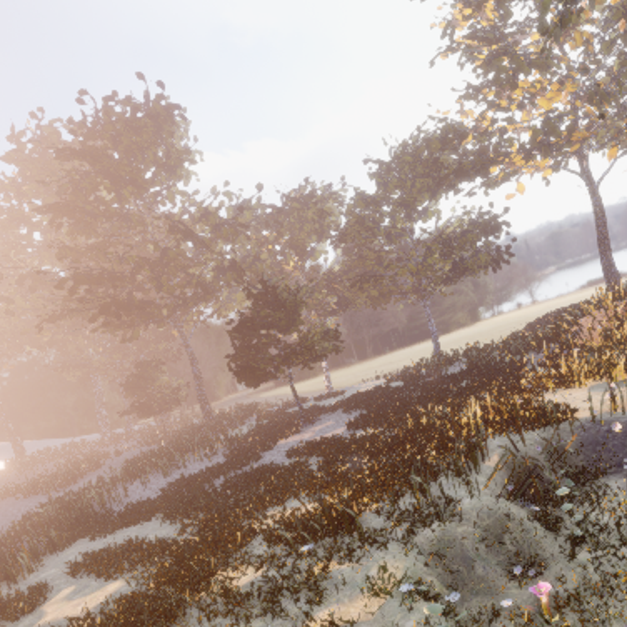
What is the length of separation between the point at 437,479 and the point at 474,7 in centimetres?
3857

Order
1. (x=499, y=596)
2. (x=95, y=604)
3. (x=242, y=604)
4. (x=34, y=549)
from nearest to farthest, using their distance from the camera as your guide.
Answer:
1. (x=499, y=596)
2. (x=242, y=604)
3. (x=95, y=604)
4. (x=34, y=549)

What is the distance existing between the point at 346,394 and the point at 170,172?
72.7ft

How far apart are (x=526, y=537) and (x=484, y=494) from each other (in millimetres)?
2223

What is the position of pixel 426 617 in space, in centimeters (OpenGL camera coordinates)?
(182, -491, -788)

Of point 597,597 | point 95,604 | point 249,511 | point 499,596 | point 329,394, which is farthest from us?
point 329,394

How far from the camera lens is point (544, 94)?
135 ft

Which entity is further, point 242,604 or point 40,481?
point 40,481

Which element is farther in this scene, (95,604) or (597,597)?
(95,604)

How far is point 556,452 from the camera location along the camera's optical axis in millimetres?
15556

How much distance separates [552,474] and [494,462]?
64.6 inches

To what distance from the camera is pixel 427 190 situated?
4708cm

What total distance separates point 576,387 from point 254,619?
15865 mm

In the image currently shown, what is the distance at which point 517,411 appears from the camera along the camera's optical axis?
18.7 meters

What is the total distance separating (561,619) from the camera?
28.4 ft

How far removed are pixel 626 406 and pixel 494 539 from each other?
7993mm

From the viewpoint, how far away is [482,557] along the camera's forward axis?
10795 millimetres

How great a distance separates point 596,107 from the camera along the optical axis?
35287 mm

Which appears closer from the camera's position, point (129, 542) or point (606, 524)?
point (606, 524)

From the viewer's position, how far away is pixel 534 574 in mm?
10199

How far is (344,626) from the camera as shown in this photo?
8997mm

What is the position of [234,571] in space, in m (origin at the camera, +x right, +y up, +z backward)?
(-2.03, -6.65, -12.97)

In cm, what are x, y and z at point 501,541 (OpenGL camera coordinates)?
(434, -527, -1148)
